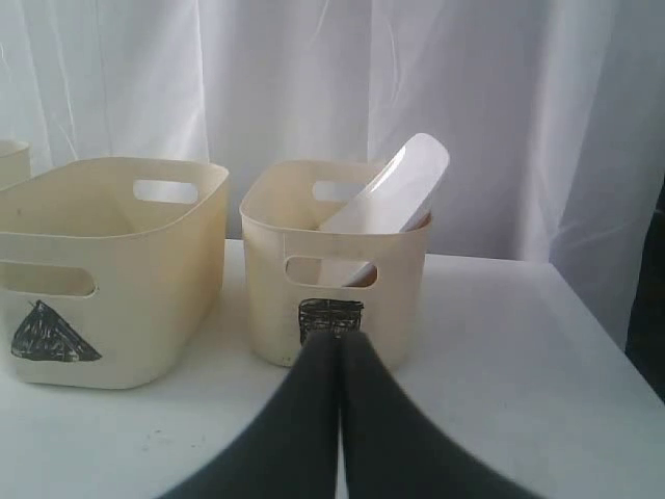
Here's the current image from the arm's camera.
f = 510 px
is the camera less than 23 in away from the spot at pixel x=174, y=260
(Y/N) Y
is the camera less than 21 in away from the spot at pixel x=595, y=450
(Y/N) Y
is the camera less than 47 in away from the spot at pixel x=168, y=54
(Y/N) Y
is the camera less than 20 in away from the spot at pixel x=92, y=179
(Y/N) N
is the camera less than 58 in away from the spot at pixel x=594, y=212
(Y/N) Y
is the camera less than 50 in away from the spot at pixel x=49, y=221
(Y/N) Y
